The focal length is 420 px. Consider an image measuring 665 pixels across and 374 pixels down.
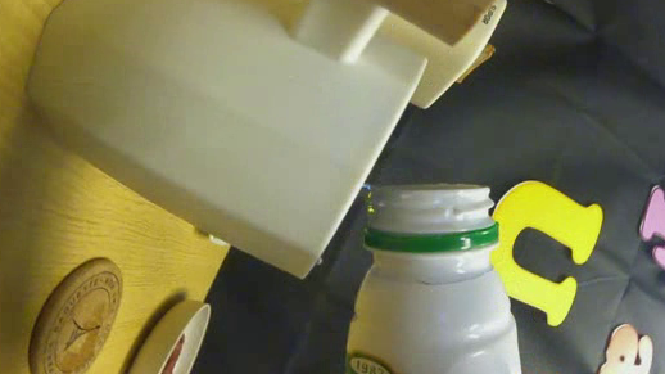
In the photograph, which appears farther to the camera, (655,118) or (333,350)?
(655,118)

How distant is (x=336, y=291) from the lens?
844 mm

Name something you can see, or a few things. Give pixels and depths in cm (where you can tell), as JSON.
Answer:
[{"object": "round coaster", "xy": [73, 324]}, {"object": "white cup", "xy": [213, 109], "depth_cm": 10.5}, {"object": "tape roll", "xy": [163, 372]}]

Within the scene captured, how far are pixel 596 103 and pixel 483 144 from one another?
490 millimetres

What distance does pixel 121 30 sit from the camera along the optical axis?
105mm

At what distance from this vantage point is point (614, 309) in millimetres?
955

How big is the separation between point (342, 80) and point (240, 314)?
0.803 metres

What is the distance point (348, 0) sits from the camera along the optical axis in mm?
92

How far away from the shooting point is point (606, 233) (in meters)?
1.014

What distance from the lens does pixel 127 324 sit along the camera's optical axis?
1.039 ft

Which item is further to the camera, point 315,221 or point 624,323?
point 624,323

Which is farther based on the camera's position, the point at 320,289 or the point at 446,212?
the point at 320,289

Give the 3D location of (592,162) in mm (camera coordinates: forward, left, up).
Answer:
(1055, -745, 94)

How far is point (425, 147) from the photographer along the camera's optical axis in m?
0.963

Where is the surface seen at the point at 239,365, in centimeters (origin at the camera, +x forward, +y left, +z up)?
(79.3, 21.5, -41.1)

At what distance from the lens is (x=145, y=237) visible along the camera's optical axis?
0.299 meters

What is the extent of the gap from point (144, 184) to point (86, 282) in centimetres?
14.0

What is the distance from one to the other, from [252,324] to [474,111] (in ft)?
2.549
